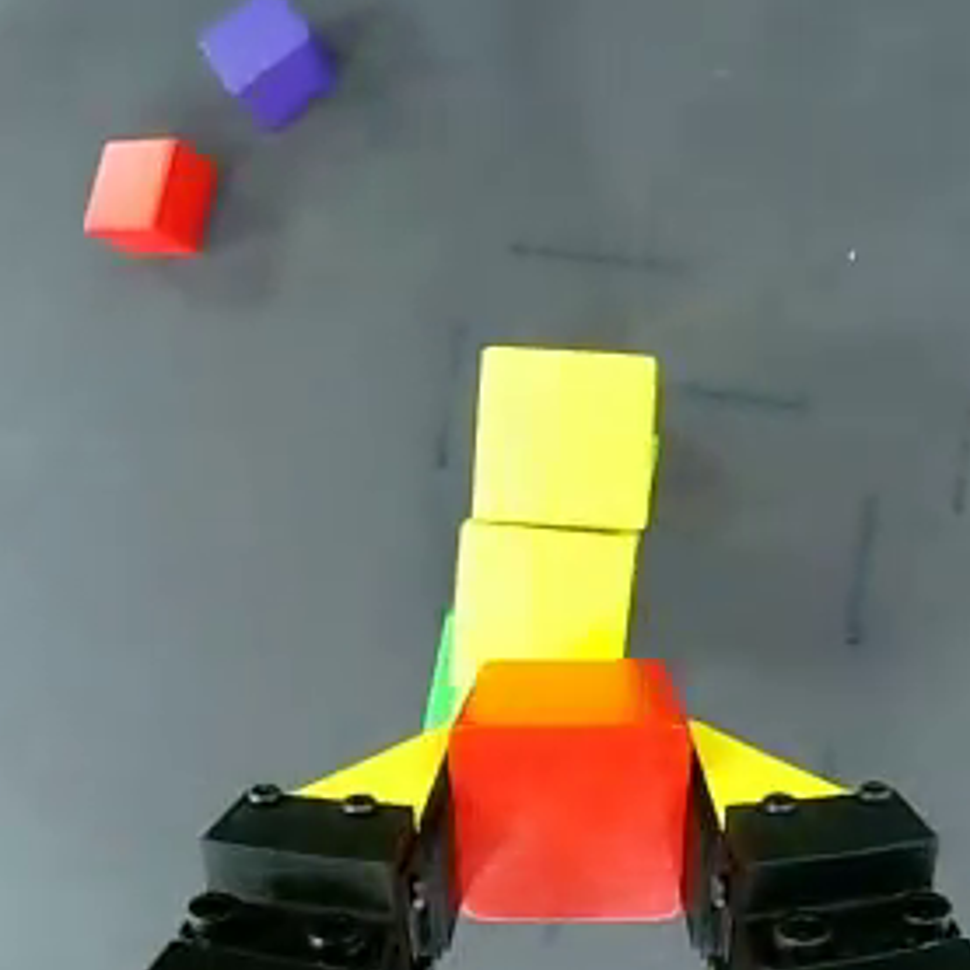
Query: If the red cube near (148, 194) and the yellow cube near (569, 418) traded places, would the red cube near (148, 194) end up to the left or right of the yellow cube near (569, 418)?
Result: right
Query: If you numbered the red cube near (148, 194) and the yellow cube near (569, 418) from right to left, which would get number 1: the yellow cube near (569, 418) or the red cube near (148, 194)?
Result: the yellow cube
Query: Moving the purple cube near (260, 50) the greatest distance sideways to touch a side border, which border, right or left, would it touch?
Result: right
